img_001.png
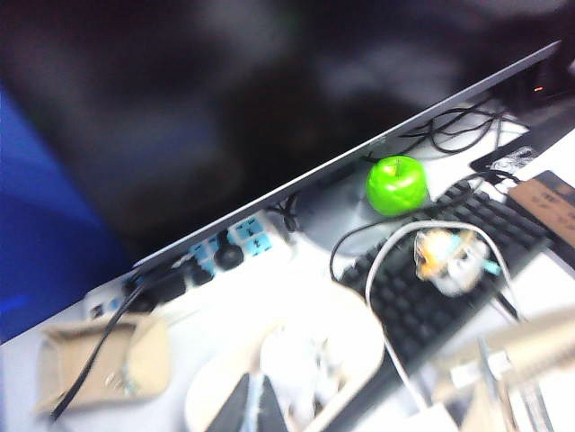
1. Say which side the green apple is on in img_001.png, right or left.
right
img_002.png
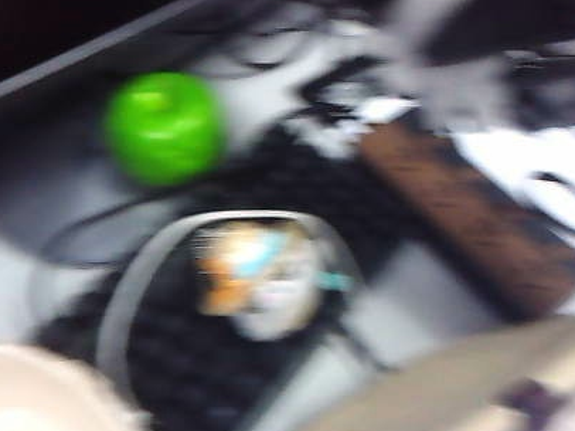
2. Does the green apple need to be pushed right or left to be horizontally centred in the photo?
right
